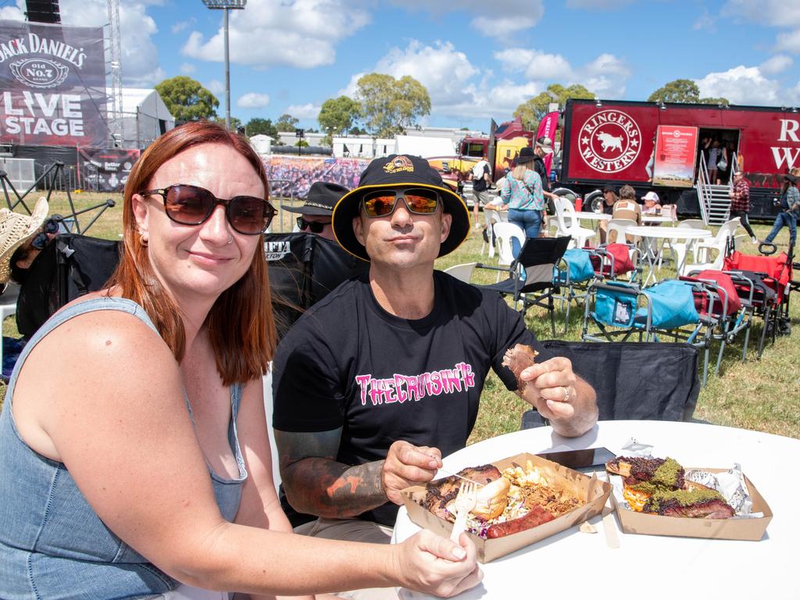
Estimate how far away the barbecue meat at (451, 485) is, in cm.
147.2
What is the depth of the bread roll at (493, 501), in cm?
142.2
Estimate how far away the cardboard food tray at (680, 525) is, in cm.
137.1
